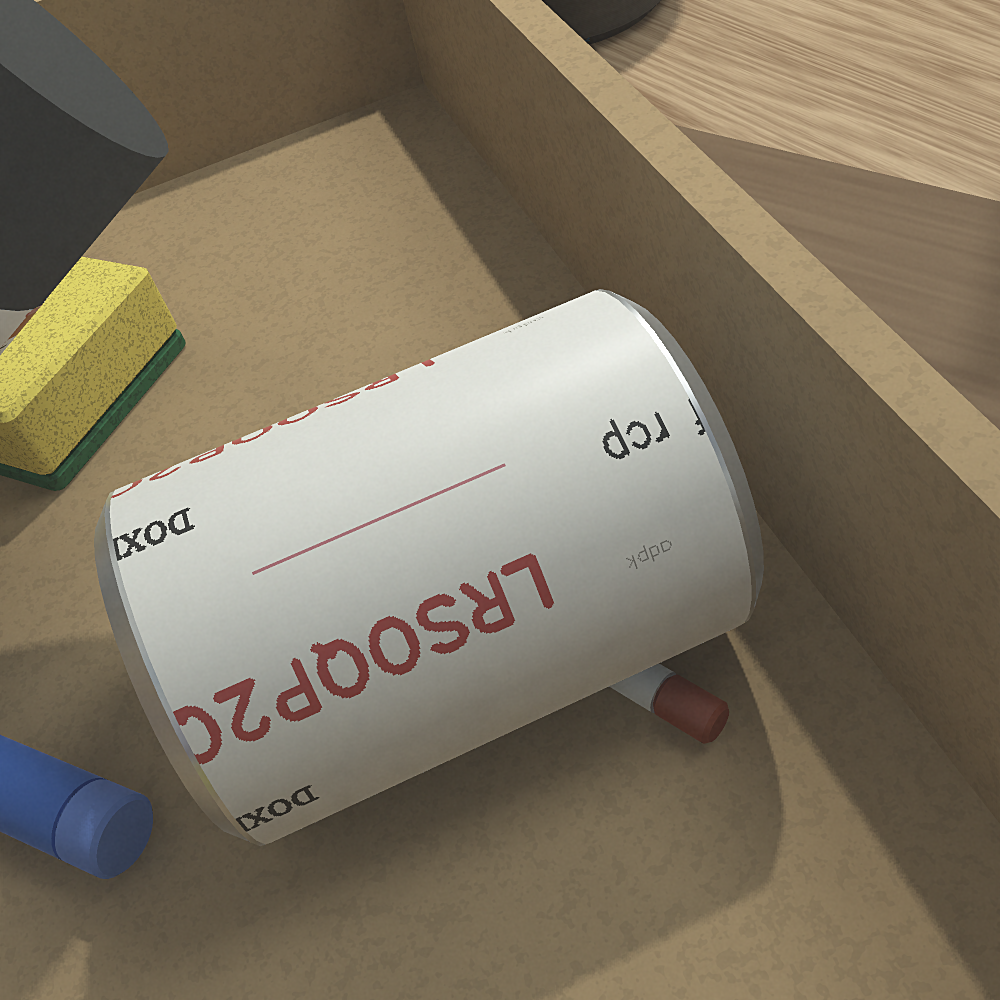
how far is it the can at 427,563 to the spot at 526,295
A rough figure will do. ~0.16m
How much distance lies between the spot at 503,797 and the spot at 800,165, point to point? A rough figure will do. ~0.23m
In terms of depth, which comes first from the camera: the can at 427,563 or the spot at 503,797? the can at 427,563
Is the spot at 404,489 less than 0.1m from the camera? no
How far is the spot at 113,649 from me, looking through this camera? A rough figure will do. ~0.27m
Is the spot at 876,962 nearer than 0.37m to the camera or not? yes
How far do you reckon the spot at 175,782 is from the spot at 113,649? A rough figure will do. ~0.04m
